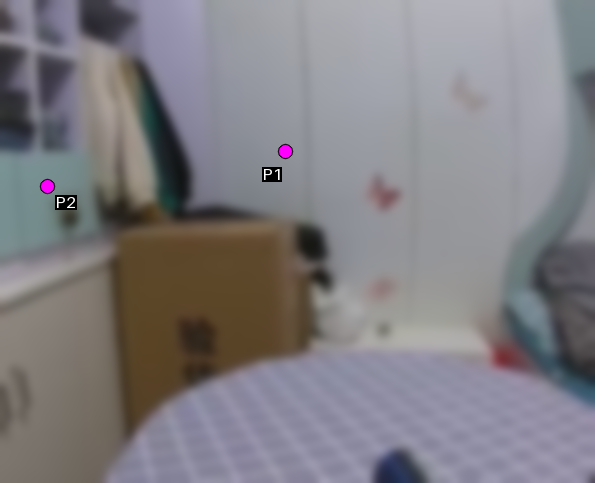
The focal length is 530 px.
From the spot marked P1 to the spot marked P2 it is 0.97 metres.
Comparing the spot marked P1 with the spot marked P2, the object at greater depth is the spot marked P1.
